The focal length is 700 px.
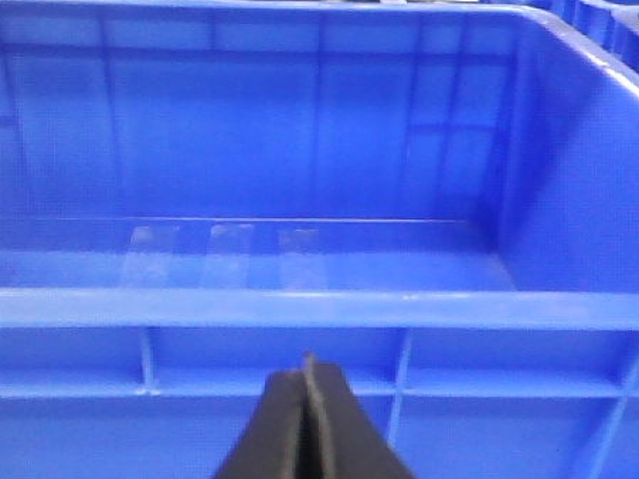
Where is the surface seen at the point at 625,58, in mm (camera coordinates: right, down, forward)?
(187, -111, 436)

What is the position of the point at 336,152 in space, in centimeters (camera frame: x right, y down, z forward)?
(1.2, -6.1, 49.0)

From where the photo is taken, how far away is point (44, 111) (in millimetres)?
457

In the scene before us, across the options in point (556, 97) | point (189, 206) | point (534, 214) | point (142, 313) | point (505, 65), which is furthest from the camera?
point (189, 206)

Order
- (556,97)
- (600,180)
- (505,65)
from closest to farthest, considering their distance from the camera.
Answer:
(600,180), (556,97), (505,65)

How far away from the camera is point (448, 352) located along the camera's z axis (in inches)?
7.47

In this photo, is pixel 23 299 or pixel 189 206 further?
pixel 189 206

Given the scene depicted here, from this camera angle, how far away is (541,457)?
219 mm

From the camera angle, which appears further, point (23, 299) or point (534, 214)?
point (534, 214)

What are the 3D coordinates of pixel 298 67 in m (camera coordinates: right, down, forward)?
(-0.014, -0.112, 0.454)

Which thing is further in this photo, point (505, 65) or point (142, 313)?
point (505, 65)

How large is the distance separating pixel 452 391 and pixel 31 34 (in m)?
0.361

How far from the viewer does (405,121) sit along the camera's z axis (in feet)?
1.580

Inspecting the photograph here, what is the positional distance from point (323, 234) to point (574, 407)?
310 millimetres

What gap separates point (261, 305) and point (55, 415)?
0.227ft

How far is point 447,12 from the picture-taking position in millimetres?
445

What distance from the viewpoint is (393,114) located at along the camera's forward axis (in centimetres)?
47.8

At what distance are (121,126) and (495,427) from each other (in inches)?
13.50

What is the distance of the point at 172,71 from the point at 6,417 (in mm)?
300

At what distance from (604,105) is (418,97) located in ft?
0.468

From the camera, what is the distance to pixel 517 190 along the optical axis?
46.1cm

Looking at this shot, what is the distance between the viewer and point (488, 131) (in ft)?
1.610

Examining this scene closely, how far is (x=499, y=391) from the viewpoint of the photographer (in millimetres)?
196
